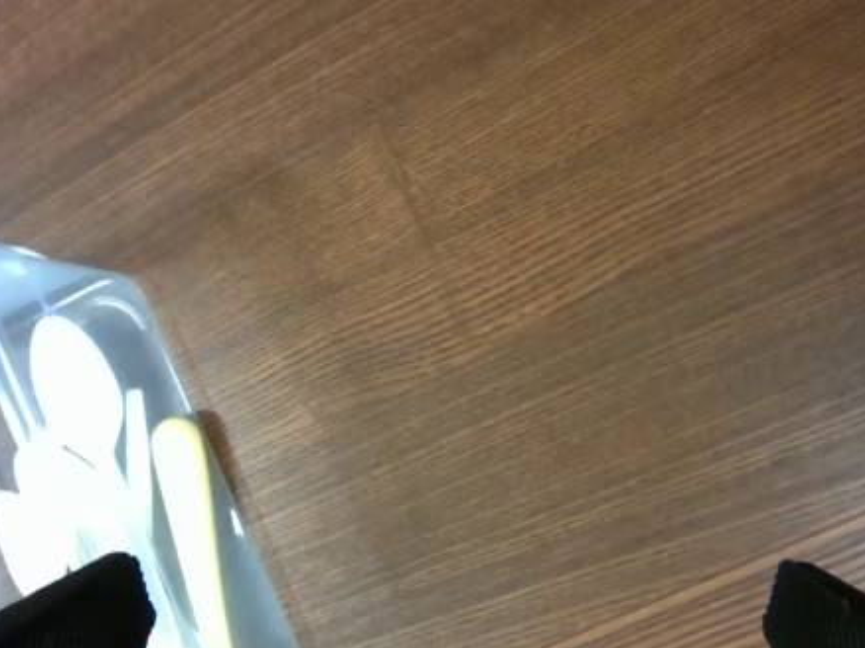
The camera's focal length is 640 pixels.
How far are you from the yellow spoon? Measure from the fingertips. Report lengths in mm. Just the number.

201

